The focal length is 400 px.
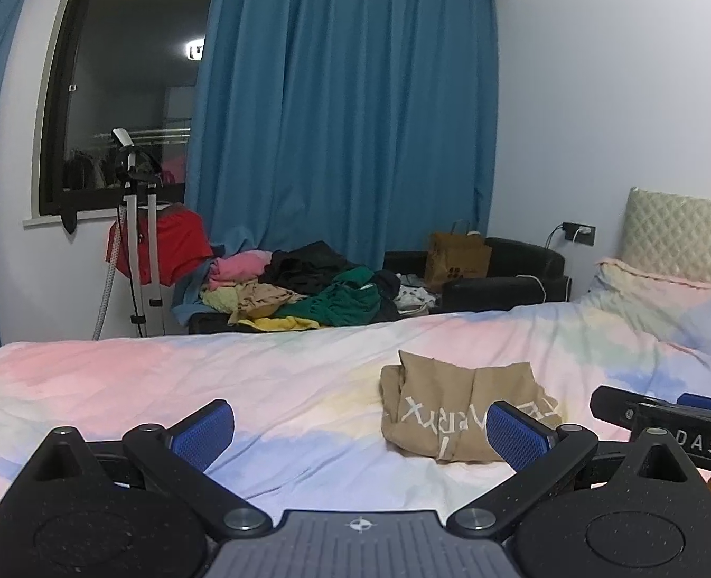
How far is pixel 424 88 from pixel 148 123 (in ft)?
4.43

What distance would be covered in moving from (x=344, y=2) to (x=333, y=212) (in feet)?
3.46

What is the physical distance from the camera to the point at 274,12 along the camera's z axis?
4.656 ft

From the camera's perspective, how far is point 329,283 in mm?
1480

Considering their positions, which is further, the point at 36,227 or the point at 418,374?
the point at 36,227

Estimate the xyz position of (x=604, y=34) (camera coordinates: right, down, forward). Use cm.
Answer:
(110.0, -115.1, 121.4)

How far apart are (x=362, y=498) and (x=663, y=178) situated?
1.55m

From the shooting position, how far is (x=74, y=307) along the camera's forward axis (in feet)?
4.68

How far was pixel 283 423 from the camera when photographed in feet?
1.59

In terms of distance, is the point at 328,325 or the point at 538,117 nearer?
the point at 328,325

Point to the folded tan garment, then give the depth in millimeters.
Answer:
(464, 412), 463 millimeters

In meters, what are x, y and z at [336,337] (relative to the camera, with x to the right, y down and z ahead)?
(-0.036, 0.094, 0.763)

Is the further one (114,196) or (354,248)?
(354,248)

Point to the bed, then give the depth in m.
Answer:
(147, 380), 0.538 m

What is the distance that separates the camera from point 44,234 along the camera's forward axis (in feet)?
4.35

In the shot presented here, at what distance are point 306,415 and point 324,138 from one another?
1.45m

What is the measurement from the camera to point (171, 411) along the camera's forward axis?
47.4cm

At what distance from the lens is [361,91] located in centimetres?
165.9

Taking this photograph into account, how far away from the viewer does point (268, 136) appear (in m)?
1.57
